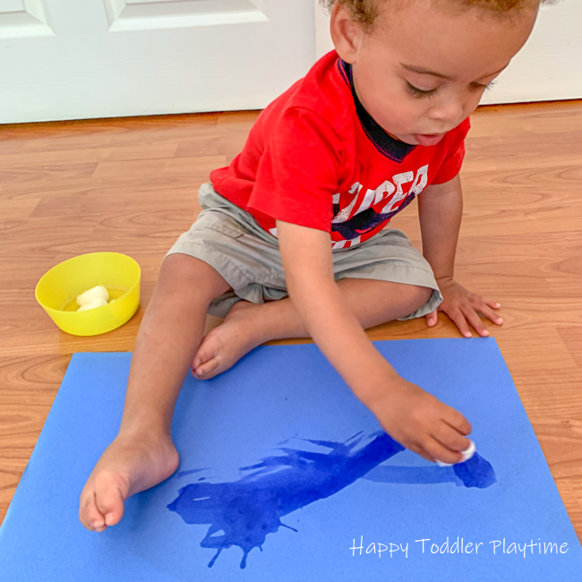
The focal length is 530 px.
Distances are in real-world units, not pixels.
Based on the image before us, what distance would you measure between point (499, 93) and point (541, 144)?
24 centimetres

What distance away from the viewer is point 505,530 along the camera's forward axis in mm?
495

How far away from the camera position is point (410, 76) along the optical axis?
0.42 metres

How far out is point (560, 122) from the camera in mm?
1220

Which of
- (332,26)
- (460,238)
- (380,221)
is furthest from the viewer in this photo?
(460,238)

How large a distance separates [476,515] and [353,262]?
0.34 meters

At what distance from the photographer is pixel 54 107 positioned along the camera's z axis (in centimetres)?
131

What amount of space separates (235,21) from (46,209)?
1.96 ft

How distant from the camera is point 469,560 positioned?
0.48 metres

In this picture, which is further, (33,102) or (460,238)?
(33,102)

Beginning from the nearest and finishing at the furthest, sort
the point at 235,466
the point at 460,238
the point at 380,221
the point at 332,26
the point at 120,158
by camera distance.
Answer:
the point at 332,26 → the point at 235,466 → the point at 380,221 → the point at 460,238 → the point at 120,158

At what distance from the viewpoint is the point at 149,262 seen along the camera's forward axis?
2.81 feet

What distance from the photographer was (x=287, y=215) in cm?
50

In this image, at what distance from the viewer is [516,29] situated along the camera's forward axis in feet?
1.25

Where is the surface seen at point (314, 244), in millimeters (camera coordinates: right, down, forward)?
(22, -44, 502)

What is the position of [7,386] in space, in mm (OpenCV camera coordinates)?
(-353, 119, 664)

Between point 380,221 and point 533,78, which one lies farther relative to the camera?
point 533,78

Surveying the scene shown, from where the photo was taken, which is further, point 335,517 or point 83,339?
point 83,339

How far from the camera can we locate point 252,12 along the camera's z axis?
1.20 m

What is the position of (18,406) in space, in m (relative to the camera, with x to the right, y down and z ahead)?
(-0.33, 0.14, 0.64)

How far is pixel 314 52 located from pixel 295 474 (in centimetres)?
102

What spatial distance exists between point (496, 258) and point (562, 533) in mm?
444

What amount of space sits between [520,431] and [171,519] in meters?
0.37
